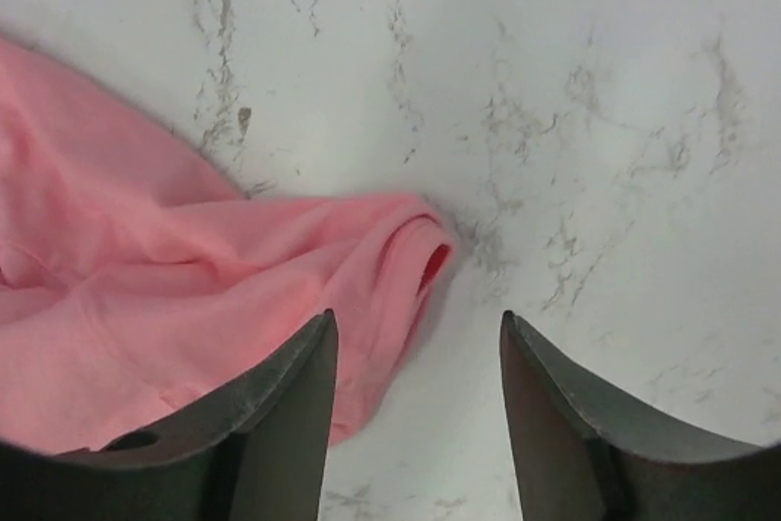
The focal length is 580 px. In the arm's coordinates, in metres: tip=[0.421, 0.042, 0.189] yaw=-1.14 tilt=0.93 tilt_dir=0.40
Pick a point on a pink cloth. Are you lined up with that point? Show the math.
Pink cloth: pixel (122, 282)
Where the gripper would land if it went straight down: (406, 310)
Offset right in the image ~ -0.147 m
Offset up in the image ~ 0.014 m
Image right, in the arm's axes = (cos(yaw), sin(yaw)) = (cos(-1.14), sin(-1.14)) = (0.418, -0.909)
Image up, in the arm's axes = (-sin(yaw), cos(yaw)) = (0.909, 0.418)
Move = offset right * image right + offset up * image up = -0.147 * (0.418, -0.909) + 0.014 * (0.909, 0.418) = (-0.049, 0.139) m
Goal = tip + move = (0.421, 0.042) + (-0.049, 0.139) = (0.372, 0.181) m
Length of the move = sqrt((-0.049)**2 + 0.139**2) = 0.147 m
Lined up (within 0.02 m)? 0.147 >= 0.02, so no
